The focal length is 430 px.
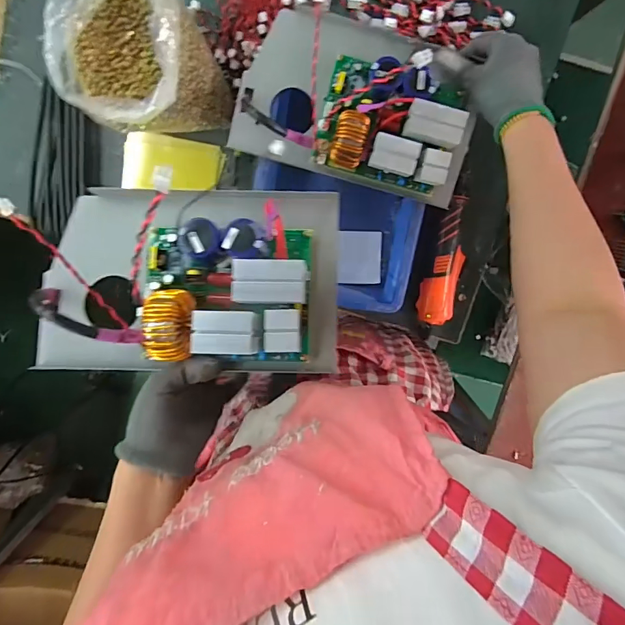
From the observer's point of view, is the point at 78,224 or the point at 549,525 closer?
the point at 549,525

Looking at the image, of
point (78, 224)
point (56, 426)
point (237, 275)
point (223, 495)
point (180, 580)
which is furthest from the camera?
point (56, 426)

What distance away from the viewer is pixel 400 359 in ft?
1.71

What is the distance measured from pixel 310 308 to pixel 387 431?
180 millimetres

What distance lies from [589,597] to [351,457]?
0.392 feet

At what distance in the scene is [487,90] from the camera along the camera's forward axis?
0.42 meters

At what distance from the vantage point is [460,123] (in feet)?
1.37

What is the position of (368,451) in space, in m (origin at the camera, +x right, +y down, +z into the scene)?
(0.031, 0.076, 0.243)

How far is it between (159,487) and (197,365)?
0.10 meters

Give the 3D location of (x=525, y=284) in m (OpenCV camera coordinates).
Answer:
(0.195, -0.027, 0.387)

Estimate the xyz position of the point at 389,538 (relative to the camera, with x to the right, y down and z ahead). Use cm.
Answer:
(3.5, 10.0, 19.9)

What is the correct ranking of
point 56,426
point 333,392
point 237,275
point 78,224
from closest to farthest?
point 333,392, point 237,275, point 78,224, point 56,426

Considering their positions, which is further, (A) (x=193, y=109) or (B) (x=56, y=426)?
(B) (x=56, y=426)

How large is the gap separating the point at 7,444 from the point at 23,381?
0.656 ft

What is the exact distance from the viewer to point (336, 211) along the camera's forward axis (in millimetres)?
413

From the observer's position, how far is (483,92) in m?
0.43

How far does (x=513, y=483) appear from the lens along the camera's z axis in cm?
19.9

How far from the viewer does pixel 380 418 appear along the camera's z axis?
0.26 m

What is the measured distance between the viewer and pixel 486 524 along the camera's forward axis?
179 millimetres

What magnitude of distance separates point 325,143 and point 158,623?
44.2 centimetres

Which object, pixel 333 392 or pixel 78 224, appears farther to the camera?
pixel 78 224

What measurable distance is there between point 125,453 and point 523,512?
11.99 inches

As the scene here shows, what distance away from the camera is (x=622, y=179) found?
53.9cm
